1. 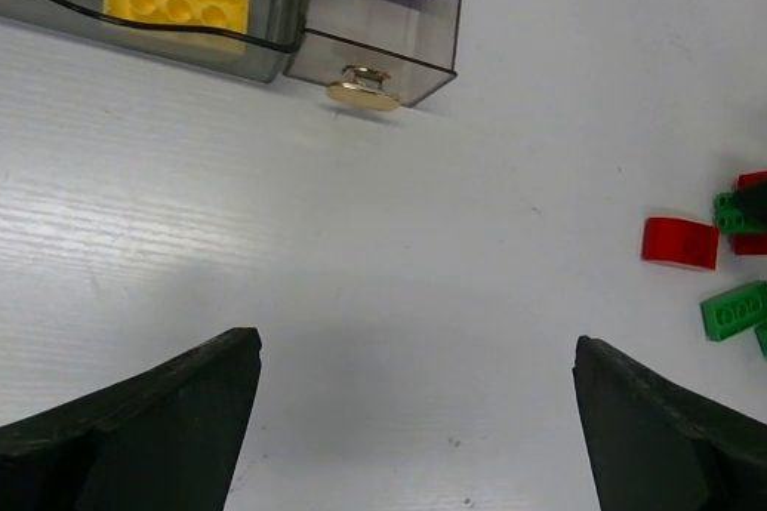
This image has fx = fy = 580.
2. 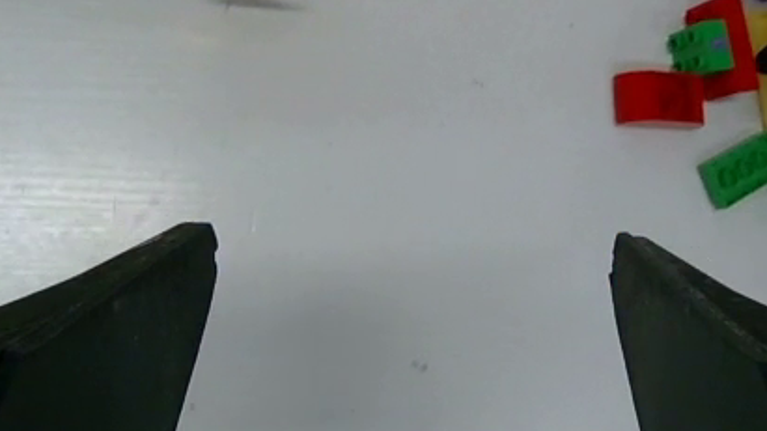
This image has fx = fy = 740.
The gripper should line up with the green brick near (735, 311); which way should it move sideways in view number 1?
right
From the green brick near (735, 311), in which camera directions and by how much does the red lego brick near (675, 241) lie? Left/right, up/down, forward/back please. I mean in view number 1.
left 62 millimeters; up 51 millimeters; back 38 millimeters
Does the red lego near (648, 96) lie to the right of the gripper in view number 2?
yes
